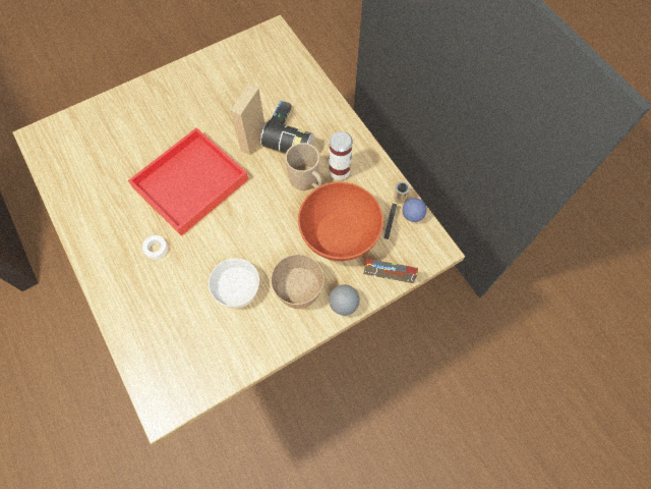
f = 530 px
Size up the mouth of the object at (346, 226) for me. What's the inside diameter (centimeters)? 18
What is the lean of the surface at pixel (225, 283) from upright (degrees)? 90
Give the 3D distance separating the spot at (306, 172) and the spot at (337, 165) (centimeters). 8
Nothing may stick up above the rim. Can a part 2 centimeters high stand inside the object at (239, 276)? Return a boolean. true
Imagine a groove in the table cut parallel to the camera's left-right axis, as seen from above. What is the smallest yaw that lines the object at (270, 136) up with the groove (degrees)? 20
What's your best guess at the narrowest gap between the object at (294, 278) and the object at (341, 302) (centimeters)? 2
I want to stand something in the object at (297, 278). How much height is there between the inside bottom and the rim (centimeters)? 6
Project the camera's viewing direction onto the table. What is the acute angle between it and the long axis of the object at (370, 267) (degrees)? 79
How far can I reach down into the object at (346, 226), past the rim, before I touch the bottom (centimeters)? 7
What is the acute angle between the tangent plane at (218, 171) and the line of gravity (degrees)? 90
